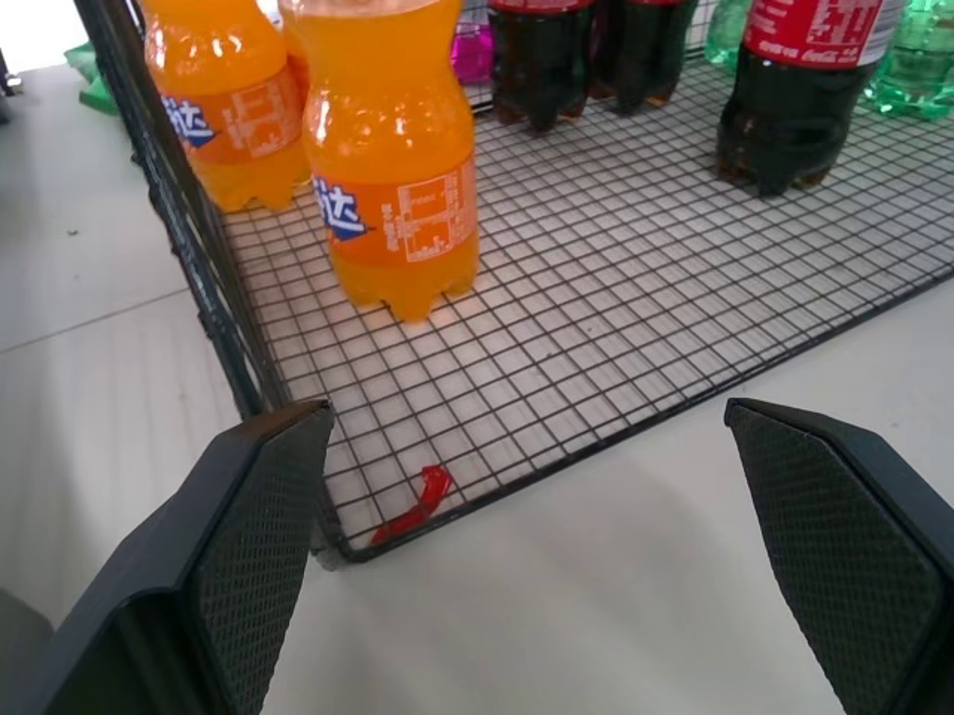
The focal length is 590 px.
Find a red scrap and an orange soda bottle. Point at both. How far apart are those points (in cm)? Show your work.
Red scrap: at (433, 493), depth ≈ 18.8 cm
Orange soda bottle: at (395, 166), depth ≈ 19.4 cm
Offset in the image plane ≈ 10.8 cm
Depth offset = 19.4 - 18.8 = 0.6 cm
Total distance = √(offset in the image plane² + depth offset²) = √(10.8² + 0.6²) = 10.8 cm
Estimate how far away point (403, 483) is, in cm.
19.3
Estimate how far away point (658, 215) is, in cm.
29.2
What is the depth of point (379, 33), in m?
0.171
